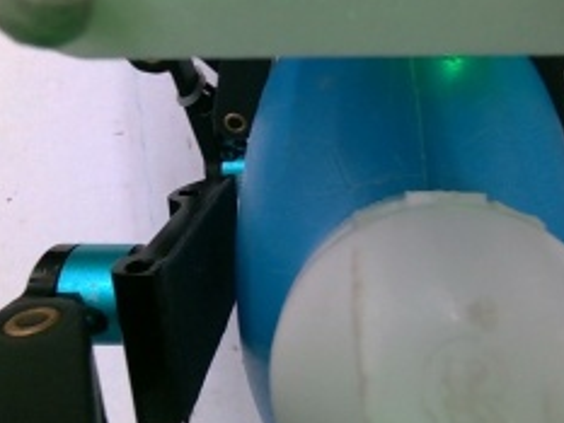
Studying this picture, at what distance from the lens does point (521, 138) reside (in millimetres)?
75

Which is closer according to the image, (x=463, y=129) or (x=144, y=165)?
(x=463, y=129)

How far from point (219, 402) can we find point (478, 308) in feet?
0.863

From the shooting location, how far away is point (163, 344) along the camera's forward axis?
3.19 inches

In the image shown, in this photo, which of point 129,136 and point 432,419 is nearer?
point 432,419

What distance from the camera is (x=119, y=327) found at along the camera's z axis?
0.083 m

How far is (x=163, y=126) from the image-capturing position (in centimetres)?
29.6

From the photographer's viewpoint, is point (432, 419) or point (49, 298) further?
point (49, 298)

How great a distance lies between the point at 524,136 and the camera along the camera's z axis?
7.5 cm

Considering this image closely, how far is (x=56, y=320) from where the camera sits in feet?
0.243

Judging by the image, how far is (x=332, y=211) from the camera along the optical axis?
7.4cm

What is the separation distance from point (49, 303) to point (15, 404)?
20mm

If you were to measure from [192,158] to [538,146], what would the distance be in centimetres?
23.4

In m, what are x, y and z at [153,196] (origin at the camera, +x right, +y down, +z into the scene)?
(-0.068, -0.008, 0.297)

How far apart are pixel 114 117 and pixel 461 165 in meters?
0.260

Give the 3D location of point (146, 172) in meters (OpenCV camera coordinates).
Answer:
(-0.072, -0.021, 0.298)

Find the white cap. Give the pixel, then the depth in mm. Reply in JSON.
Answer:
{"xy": [446, 346], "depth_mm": 49}

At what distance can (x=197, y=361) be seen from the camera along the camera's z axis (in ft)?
0.293
